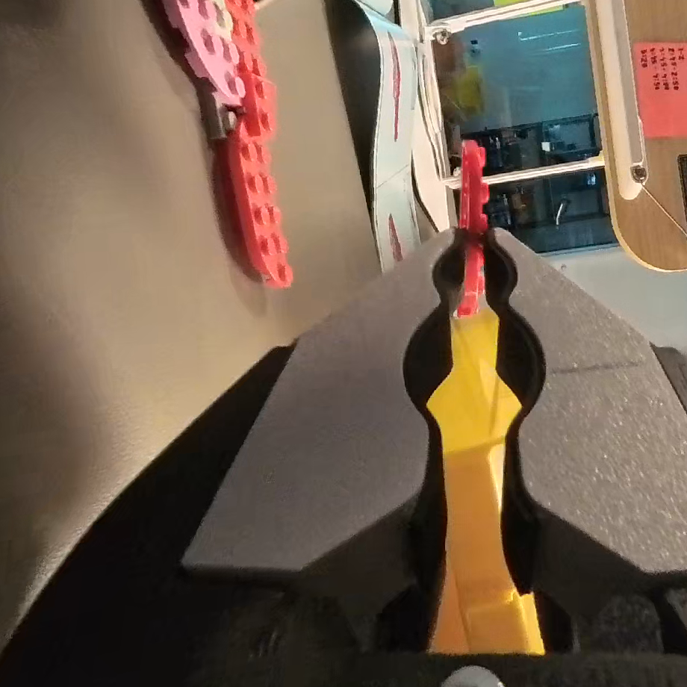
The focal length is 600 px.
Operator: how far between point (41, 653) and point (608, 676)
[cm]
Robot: My estimate is 5 cm.
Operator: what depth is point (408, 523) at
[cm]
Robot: 7 cm from the camera.
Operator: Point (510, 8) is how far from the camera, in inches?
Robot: About 19 in.
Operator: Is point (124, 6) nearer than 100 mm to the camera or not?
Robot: Nope
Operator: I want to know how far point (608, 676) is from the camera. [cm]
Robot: Roughly 5 cm.
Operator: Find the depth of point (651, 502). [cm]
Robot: I'd say 7 cm.
